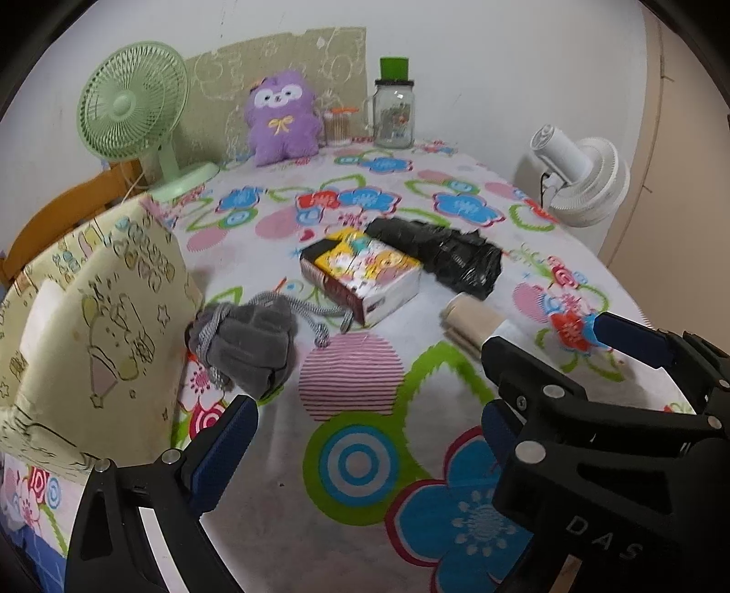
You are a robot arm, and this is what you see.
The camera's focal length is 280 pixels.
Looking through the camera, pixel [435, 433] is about 12.7 cm away.
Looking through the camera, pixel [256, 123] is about 39.0 cm away.
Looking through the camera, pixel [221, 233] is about 26.6 cm away.
